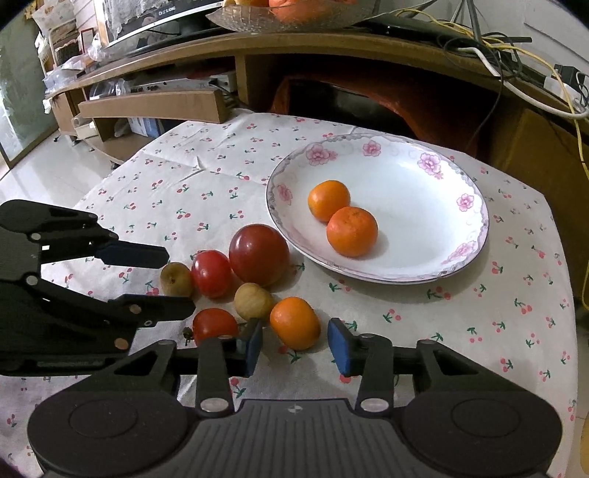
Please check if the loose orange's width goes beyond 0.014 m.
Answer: Yes.
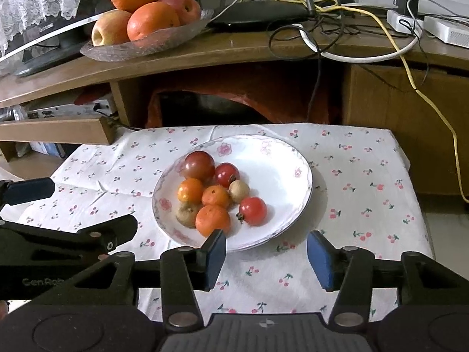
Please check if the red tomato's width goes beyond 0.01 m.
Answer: Yes.
